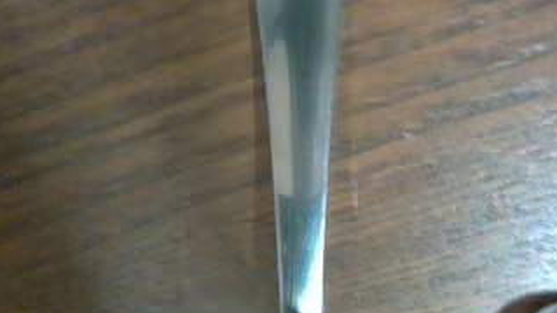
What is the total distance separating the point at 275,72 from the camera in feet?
0.280

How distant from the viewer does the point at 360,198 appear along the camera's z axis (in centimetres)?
9.0

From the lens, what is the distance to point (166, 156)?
90mm

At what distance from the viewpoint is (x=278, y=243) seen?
0.304 ft

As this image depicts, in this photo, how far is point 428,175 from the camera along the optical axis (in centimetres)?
8.8

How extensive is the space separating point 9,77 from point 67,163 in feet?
0.051

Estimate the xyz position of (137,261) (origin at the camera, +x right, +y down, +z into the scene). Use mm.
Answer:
(-24, 18, 95)

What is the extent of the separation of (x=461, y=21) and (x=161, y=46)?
0.145 ft

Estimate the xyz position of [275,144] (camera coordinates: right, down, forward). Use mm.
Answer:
(0, -2, 88)

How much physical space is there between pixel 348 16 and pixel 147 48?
30 millimetres

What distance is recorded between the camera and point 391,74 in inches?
3.31

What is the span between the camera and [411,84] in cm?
8.4

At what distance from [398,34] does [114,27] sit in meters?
0.042

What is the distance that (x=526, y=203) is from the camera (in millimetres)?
88

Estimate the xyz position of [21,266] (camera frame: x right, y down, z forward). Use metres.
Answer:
(-0.044, 0.019, 0.097)

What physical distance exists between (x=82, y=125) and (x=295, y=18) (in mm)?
37

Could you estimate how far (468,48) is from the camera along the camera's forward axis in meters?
0.082
